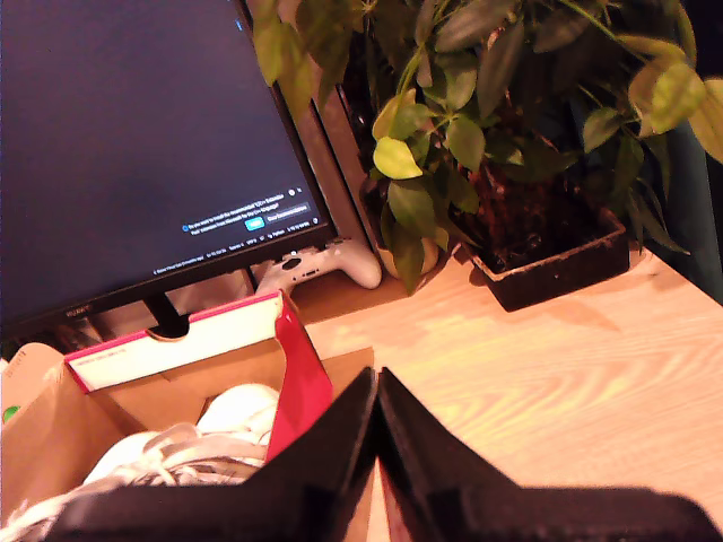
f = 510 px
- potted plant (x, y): x=508, y=168
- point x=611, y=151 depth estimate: 0.408 m
